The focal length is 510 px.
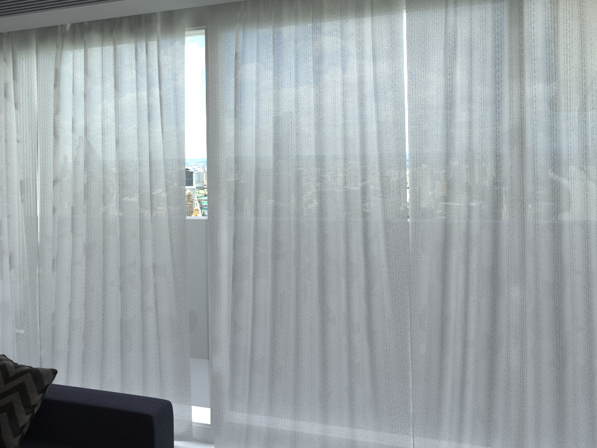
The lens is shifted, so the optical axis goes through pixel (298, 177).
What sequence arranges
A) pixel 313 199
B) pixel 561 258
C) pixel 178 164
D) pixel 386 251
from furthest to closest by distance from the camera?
pixel 178 164
pixel 313 199
pixel 386 251
pixel 561 258

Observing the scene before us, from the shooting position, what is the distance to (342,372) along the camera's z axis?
2733 millimetres

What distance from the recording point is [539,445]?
2442mm

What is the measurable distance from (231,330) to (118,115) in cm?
145

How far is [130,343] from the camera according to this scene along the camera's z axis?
316 centimetres

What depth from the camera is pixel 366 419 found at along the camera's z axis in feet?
8.82

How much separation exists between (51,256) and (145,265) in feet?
2.44

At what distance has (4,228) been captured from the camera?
3480 mm

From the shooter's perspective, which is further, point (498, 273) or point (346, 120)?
point (346, 120)

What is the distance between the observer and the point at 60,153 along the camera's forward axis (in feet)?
10.8

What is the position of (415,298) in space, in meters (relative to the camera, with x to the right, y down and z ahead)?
(0.59, 0.60, 2.58)

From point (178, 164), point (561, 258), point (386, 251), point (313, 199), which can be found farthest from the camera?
point (178, 164)

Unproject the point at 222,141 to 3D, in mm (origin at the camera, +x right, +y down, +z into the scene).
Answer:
(-430, -207, 2912)

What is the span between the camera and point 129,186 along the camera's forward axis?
318 cm

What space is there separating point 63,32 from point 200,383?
7.76ft

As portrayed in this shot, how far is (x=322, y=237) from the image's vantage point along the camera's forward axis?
2.69 m

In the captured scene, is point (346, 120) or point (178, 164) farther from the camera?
point (178, 164)

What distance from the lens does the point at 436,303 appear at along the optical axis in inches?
101

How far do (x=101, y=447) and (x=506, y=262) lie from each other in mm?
2132

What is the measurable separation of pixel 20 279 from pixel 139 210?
1056mm

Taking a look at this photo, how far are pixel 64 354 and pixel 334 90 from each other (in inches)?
95.8

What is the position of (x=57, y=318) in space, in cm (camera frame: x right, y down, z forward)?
(-155, 90, 331)

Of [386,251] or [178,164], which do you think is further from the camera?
[178,164]
